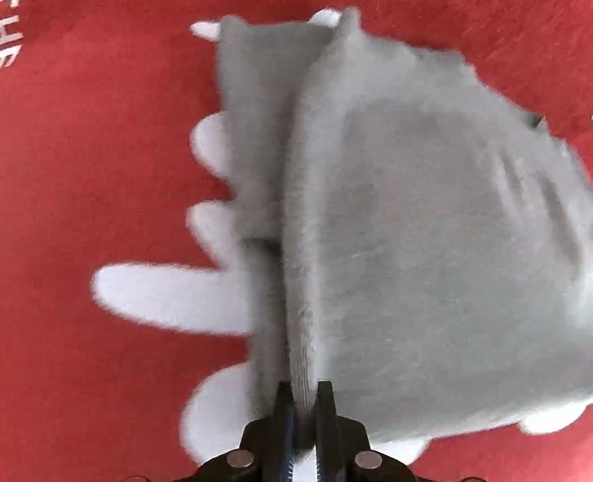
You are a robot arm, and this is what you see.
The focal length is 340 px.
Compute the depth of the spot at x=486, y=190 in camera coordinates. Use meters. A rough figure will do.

Around 0.19m.

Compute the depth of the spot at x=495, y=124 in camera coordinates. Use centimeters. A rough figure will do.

The camera is 25cm from the spot at x=495, y=124.

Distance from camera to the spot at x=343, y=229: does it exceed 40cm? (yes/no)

No

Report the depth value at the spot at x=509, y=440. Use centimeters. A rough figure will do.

16cm or so.

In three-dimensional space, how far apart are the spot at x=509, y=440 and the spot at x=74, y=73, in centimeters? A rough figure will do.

~37cm

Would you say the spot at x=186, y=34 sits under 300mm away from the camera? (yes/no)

Yes

